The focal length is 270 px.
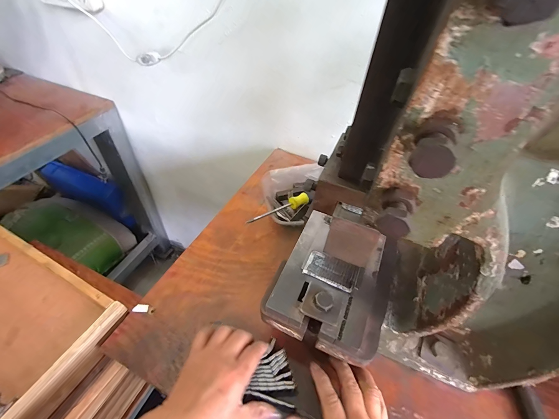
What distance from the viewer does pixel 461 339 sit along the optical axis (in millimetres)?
346

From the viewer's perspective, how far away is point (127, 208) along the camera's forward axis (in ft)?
3.637

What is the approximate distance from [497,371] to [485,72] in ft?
1.113

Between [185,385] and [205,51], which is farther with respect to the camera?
[205,51]

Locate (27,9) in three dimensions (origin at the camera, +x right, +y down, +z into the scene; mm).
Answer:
(-683, -543, 735)

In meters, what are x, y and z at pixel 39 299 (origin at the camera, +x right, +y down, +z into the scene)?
(-0.339, 0.128, 0.384)

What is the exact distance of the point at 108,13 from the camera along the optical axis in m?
0.592

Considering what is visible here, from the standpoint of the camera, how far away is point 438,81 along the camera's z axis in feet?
0.375

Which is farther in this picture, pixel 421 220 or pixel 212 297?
pixel 212 297

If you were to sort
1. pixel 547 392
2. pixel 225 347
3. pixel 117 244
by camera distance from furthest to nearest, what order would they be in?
1. pixel 117 244
2. pixel 547 392
3. pixel 225 347

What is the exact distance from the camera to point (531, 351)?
0.273 m

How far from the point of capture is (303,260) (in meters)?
0.323

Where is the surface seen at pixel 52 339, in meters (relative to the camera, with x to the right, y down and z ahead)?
(-0.292, 0.167, 0.349)

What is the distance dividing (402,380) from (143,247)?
1.084m

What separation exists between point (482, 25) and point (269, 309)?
0.271m

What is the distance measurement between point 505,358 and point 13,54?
136.6 centimetres

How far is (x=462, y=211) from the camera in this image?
148 millimetres

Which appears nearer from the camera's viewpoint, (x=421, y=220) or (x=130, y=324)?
(x=421, y=220)

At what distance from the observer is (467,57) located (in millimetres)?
105

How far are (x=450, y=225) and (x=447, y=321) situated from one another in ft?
0.480

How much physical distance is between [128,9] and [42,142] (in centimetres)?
37.7

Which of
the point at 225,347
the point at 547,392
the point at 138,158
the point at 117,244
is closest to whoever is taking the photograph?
the point at 225,347

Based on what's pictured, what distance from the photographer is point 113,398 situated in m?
0.427
